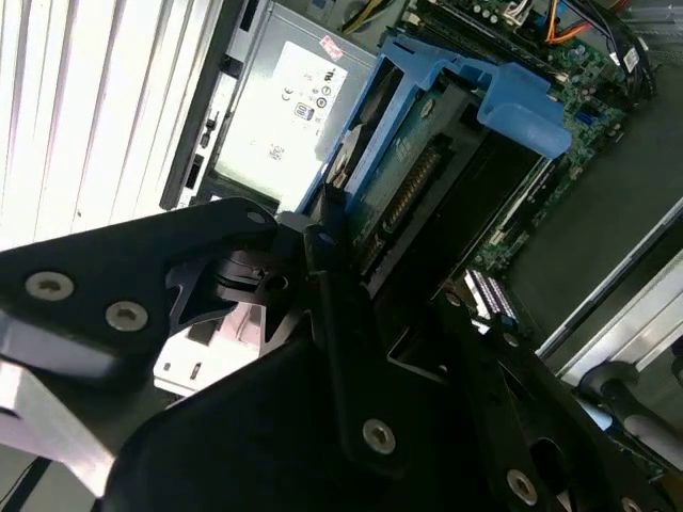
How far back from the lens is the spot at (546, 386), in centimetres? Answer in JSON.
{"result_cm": 10.5}
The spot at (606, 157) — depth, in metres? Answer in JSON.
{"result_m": 0.415}
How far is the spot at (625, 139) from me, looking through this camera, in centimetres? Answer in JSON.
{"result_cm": 40.0}
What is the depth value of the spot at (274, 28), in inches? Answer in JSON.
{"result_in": 10.2}
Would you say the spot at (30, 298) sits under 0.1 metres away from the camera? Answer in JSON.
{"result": true}
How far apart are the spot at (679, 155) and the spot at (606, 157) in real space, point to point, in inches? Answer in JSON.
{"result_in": 3.7}
